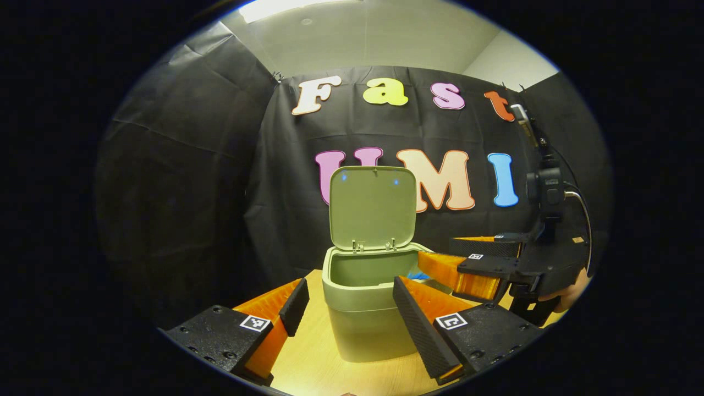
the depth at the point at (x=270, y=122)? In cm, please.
78.0

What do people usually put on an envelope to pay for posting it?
A postage stamp

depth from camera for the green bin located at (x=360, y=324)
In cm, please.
18.6

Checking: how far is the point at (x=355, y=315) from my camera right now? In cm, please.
18.1

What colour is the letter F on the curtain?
The letter F is a pale cream or peach colour with a darker edge.

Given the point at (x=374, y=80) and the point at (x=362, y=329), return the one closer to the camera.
point at (x=362, y=329)

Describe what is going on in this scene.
A gripper's two jaws reach in around a container with its lid standing open on a wooden surface. Another gripper-like device comes in from the right, with part of a hand visible near it. Behind them, a dark curtain is decorated with large colourful letters.

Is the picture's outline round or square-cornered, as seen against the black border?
Round

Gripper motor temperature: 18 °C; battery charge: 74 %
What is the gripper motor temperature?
The gripper motor temperature is 18 °C.

